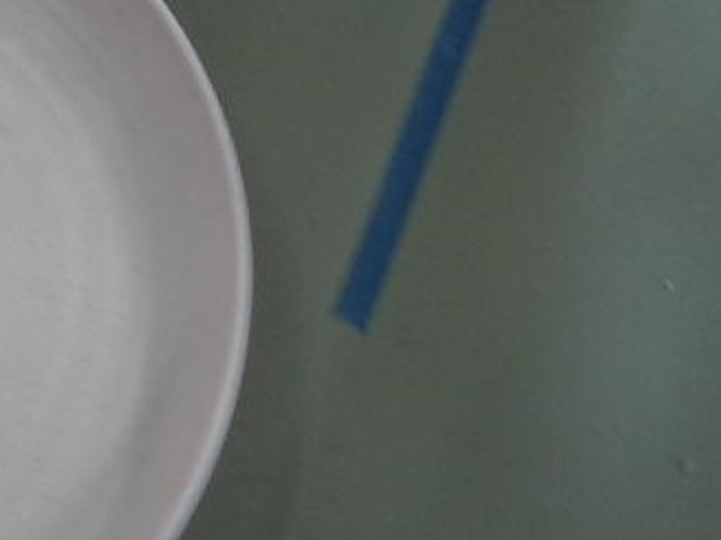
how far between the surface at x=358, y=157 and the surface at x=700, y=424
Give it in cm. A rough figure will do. 11cm or so.
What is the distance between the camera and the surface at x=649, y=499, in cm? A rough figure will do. It's about 27cm away.
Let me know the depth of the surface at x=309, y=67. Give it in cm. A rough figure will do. Around 26cm.
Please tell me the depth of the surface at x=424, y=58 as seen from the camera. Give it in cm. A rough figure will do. I'd estimate 27cm.
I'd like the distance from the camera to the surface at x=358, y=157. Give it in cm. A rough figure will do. About 26cm.
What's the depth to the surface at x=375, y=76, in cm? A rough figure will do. Looks like 26cm.
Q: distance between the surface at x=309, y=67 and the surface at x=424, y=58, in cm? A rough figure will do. That's roughly 3cm.
